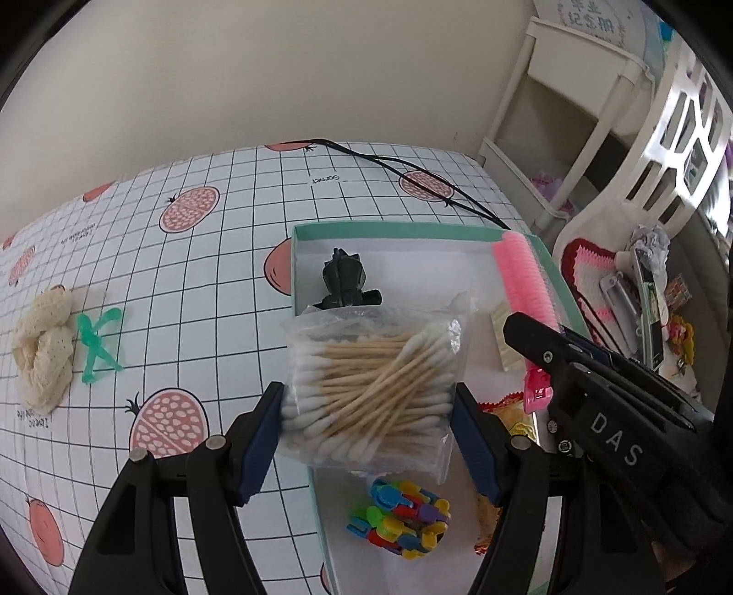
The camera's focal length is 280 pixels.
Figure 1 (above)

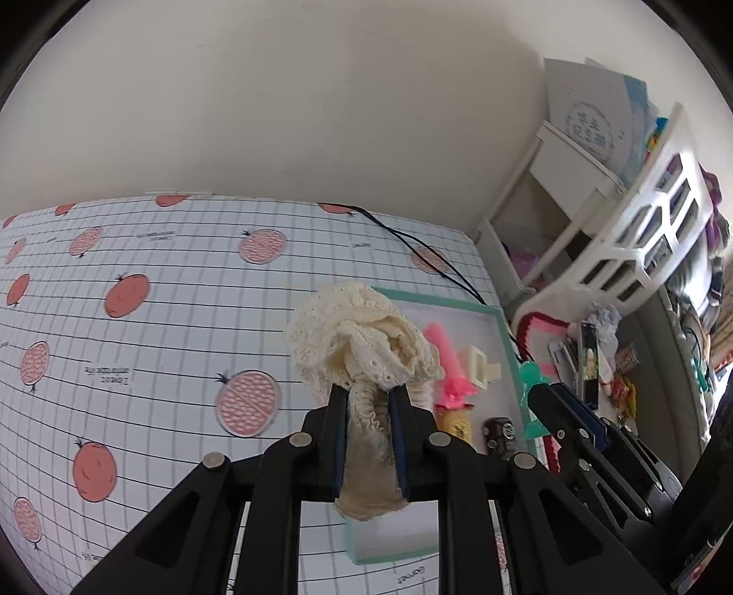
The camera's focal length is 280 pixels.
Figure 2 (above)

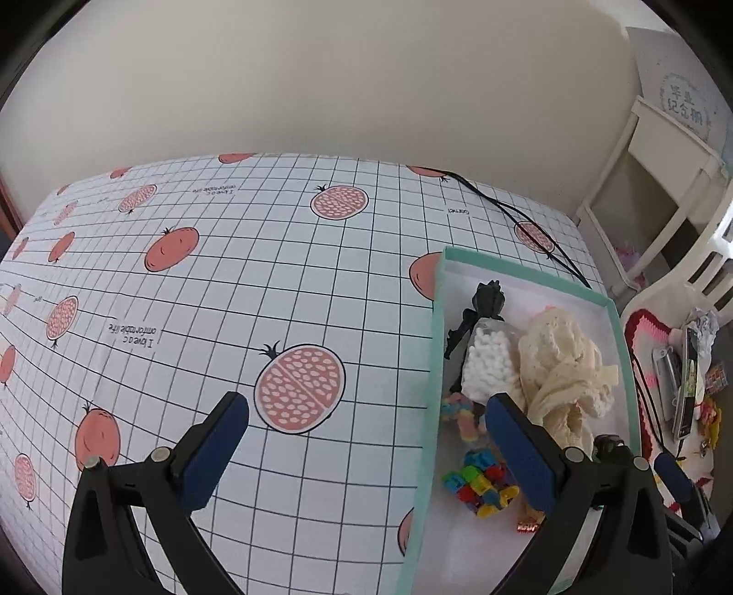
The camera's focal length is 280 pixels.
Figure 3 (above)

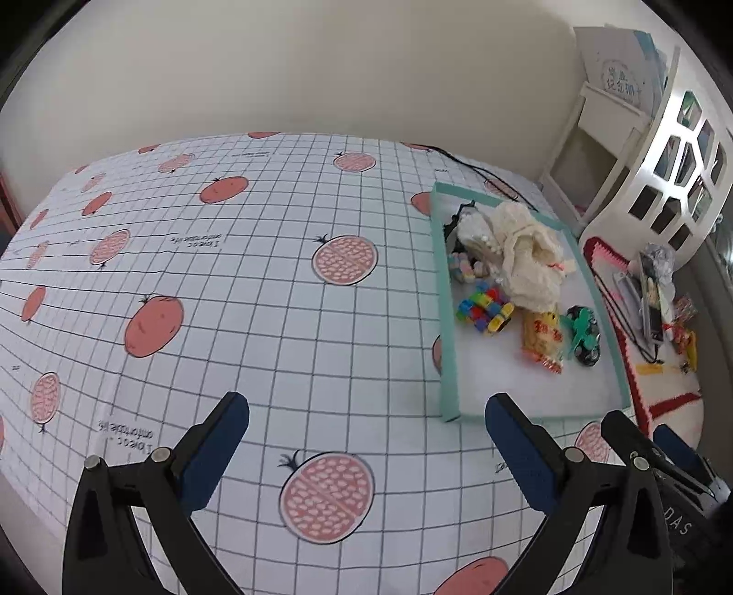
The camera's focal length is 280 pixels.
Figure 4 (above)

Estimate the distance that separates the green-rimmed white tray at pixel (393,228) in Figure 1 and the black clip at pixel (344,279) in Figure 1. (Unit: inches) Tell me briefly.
2.6 inches
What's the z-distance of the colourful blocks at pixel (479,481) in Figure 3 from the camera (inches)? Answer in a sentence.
It's about 5.3 inches away.
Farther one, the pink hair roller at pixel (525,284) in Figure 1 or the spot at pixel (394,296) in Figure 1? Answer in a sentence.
The more distant is the spot at pixel (394,296) in Figure 1.
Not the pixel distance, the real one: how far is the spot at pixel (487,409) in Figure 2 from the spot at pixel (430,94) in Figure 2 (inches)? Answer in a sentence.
I get 19.1 inches.
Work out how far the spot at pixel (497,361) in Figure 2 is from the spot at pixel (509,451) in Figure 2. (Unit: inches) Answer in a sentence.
The distance is about 5.2 inches.
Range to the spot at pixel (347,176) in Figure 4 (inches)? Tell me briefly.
About 14.1 inches.
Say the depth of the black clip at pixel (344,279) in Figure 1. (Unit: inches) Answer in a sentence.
That's 6.8 inches.
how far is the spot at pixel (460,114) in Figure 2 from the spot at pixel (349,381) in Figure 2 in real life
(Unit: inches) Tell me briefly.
Roughly 19.6 inches.
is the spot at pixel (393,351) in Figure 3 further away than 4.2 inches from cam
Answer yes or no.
yes
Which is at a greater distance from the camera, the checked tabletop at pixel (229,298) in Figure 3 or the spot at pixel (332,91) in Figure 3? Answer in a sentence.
I think the spot at pixel (332,91) in Figure 3.
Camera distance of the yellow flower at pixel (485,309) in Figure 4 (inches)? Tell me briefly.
8.8 inches.
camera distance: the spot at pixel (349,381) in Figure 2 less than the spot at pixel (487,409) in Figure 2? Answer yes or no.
yes
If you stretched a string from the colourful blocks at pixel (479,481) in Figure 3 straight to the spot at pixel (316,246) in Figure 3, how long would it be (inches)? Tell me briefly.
Just about 9.3 inches.
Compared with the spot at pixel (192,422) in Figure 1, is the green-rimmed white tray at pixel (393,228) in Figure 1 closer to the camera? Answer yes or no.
no
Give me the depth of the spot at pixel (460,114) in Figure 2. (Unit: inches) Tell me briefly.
15.1 inches.
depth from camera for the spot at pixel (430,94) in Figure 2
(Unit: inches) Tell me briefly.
13.9 inches or so.
